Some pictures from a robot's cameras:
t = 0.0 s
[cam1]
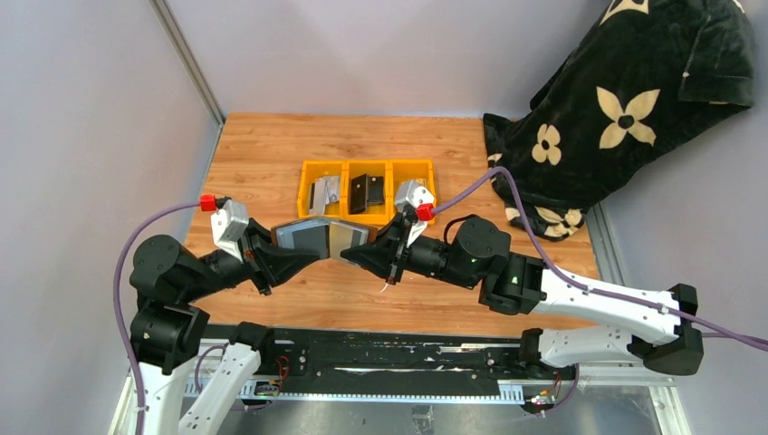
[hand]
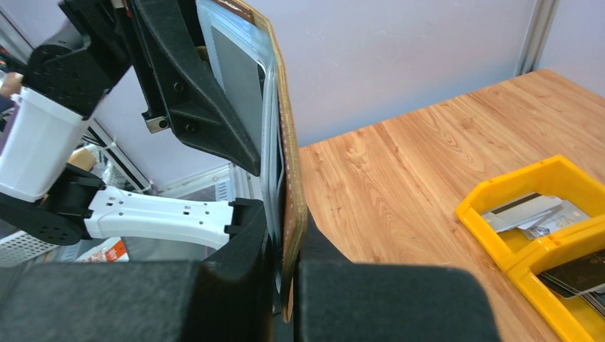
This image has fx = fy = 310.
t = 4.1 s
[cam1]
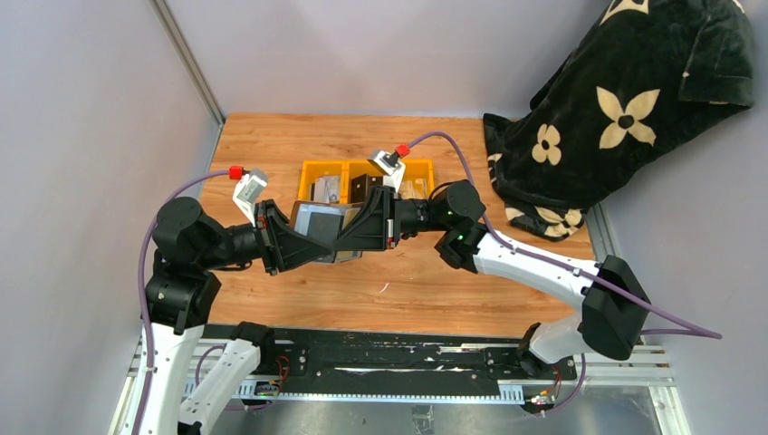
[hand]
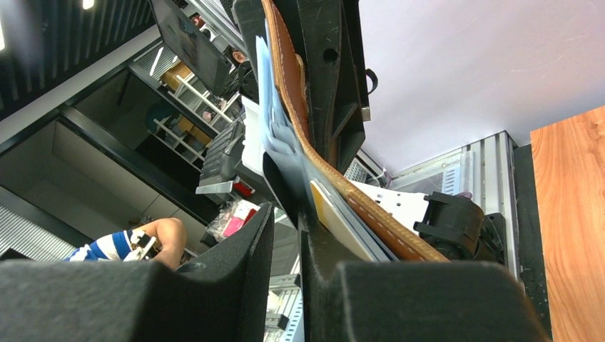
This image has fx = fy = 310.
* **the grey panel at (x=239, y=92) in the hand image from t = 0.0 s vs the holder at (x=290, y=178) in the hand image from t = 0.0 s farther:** The grey panel.
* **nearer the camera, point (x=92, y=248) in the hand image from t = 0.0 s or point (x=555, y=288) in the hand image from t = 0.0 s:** Point (x=555, y=288) in the hand image from t = 0.0 s.
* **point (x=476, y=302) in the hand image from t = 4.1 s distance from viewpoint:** 31 mm.
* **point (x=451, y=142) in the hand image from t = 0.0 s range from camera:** 665 mm.
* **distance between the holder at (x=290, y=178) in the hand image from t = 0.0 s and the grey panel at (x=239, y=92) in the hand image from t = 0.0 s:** 92 mm.
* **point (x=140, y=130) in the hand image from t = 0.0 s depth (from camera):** 667 mm.
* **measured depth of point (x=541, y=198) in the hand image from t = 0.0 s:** 501 mm.
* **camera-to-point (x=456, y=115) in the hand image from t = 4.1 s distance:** 635 mm.
